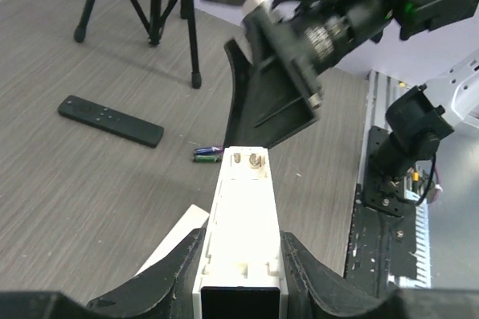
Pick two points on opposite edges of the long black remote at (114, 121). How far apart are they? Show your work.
Actual size ≈ 15.3 cm
Endpoints: (61, 103), (160, 138)
Size in pixels = √((160 - 61)² + (138 - 103)²) = 105 px
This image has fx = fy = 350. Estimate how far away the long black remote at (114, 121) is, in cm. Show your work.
Distance = focal length · actual size / size in pixels = 350 · 15.3 / 105 = 51.0 cm
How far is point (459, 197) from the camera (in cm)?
62.1
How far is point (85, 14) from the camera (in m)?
0.581
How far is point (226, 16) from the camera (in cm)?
77.5
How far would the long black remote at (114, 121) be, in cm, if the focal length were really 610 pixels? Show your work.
Distance = focal length · actual size / size in pixels = 610 · 15.3 / 105 = 88.9 cm
